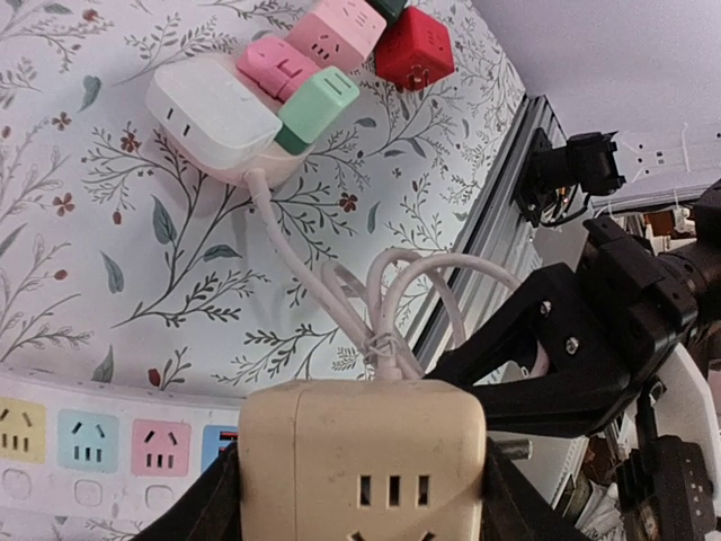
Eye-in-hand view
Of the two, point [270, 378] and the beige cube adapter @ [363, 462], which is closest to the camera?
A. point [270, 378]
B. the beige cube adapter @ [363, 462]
B

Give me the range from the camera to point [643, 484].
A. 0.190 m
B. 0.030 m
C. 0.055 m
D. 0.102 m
D

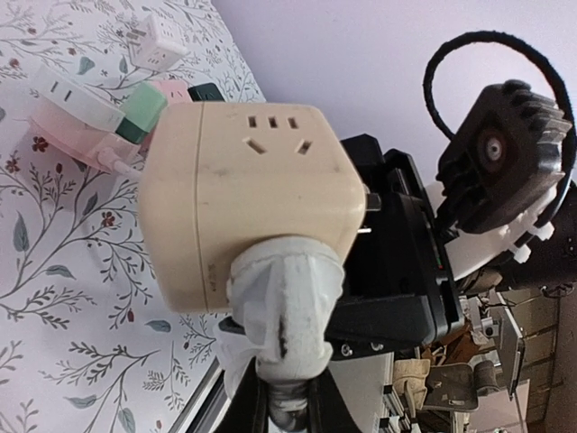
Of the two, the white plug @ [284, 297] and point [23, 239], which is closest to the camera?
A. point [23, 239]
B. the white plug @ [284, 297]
B

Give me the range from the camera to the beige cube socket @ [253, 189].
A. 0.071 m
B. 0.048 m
A

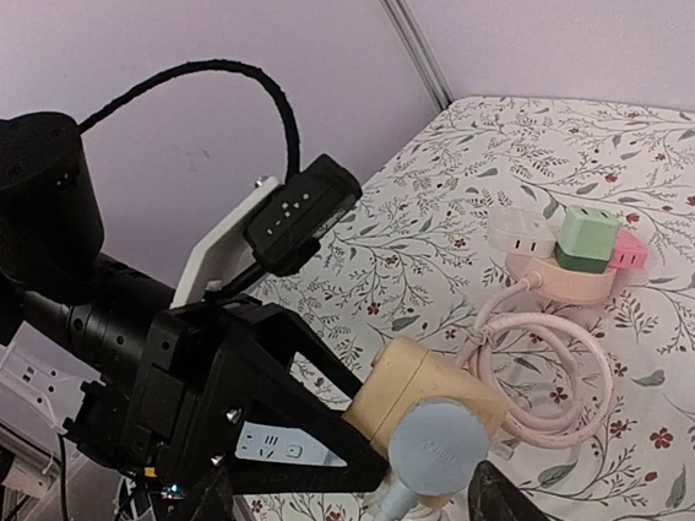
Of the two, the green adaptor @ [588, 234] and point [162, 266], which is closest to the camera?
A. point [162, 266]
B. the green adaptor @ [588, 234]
B

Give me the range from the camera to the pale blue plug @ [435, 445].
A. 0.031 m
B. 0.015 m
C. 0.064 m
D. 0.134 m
D

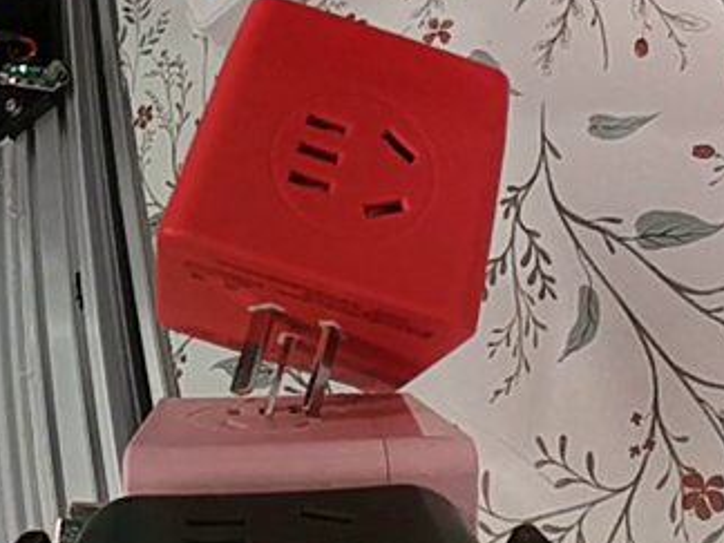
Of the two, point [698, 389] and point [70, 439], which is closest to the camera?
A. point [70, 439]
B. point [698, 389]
B

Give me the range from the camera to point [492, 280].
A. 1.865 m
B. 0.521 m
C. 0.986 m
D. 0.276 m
D

